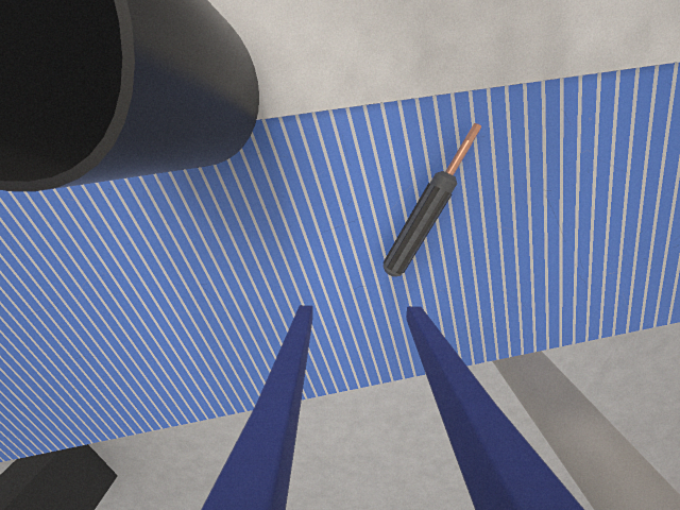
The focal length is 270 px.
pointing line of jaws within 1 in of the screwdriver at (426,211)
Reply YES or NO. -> NO
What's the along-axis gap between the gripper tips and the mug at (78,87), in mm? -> 71 mm
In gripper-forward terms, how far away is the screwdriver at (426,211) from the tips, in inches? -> 3.3 in
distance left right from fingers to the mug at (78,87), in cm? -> left: 14.2 cm
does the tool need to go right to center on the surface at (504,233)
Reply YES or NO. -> YES
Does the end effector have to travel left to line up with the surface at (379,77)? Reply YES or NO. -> NO
